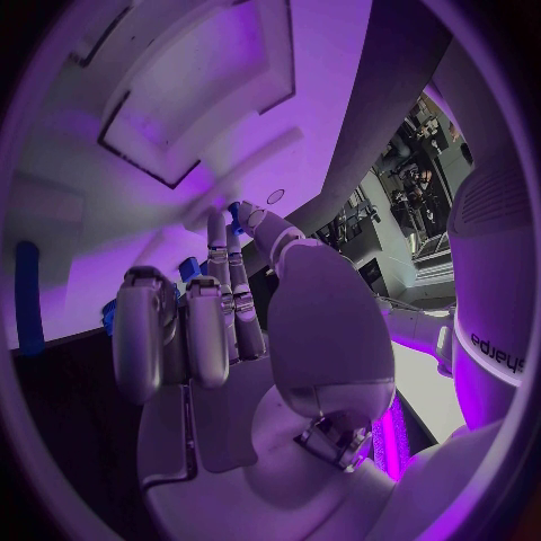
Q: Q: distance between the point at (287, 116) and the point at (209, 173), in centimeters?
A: 6.0
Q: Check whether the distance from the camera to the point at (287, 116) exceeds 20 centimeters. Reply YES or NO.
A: NO.
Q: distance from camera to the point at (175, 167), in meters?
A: 0.052
